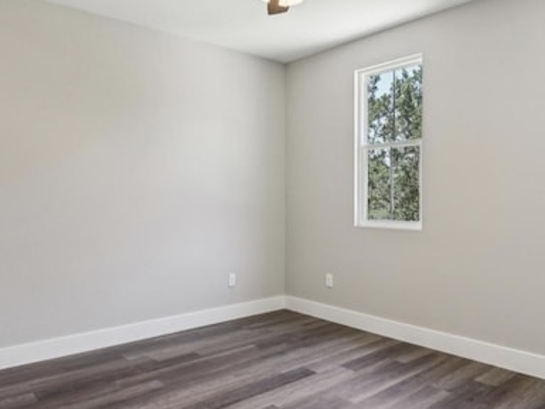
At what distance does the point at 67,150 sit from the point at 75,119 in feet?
0.84

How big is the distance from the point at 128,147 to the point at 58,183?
0.65 metres

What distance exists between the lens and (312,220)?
15.1ft

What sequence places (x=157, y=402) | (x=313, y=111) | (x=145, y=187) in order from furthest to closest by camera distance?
1. (x=313, y=111)
2. (x=145, y=187)
3. (x=157, y=402)

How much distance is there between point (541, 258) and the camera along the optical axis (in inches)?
122

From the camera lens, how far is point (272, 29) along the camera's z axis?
12.4ft

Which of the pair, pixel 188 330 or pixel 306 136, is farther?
pixel 306 136

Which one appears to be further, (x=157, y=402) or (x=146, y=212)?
(x=146, y=212)

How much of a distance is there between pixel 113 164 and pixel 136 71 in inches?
32.6

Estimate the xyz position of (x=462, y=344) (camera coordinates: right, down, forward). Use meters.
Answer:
(1.40, 1.05, 3.47)

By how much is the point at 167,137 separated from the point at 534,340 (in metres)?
3.14

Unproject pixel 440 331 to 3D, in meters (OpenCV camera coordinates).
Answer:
(1.30, 0.99, 3.60)

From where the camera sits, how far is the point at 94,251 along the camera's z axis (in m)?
3.35

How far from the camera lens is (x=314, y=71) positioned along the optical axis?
4515 millimetres

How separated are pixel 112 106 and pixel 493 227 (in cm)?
304

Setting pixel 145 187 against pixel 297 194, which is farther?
pixel 297 194

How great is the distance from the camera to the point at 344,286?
4.28 metres

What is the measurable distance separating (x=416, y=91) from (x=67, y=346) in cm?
349

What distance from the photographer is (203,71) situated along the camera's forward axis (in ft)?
13.4

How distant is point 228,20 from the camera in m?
3.56

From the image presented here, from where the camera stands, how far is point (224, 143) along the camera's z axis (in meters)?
4.28

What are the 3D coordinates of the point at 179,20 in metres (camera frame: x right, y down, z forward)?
(-0.78, -1.52, 3.52)

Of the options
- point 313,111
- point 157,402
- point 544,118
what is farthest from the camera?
point 313,111
